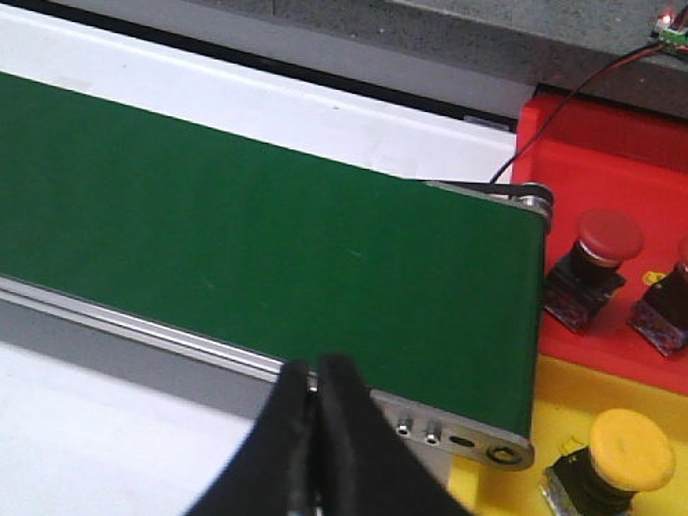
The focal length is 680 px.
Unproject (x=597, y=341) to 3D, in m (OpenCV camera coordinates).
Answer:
(0.159, 0.052, 0.444)

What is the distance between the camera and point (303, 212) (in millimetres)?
396

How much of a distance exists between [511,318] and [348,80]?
11.88 inches

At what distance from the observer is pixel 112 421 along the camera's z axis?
1.229 ft

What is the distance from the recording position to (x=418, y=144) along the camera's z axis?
1.810ft

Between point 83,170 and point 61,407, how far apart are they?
136 millimetres

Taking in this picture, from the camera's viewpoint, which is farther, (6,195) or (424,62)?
(424,62)

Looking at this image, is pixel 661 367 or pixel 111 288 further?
pixel 661 367

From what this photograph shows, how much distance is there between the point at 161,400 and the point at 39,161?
0.522ft

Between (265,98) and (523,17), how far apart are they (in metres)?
0.213

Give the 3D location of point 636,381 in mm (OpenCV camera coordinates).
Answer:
(162, 68, 394)

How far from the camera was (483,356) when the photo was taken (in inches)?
13.70

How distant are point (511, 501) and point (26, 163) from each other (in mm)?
332

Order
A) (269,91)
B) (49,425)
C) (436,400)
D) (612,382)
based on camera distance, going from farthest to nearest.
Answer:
(269,91)
(612,382)
(49,425)
(436,400)

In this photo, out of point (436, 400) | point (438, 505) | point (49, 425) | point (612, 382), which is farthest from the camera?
point (612, 382)

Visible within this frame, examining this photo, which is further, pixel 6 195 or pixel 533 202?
pixel 533 202

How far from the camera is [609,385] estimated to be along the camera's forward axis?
0.397 metres

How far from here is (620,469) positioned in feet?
1.014

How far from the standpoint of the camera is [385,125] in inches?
22.18

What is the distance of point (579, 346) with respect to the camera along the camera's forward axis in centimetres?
44.2

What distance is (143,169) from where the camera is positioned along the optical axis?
1.318 feet

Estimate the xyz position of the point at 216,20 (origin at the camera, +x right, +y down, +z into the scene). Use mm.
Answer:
(-109, -204, 572)

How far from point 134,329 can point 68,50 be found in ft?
1.146
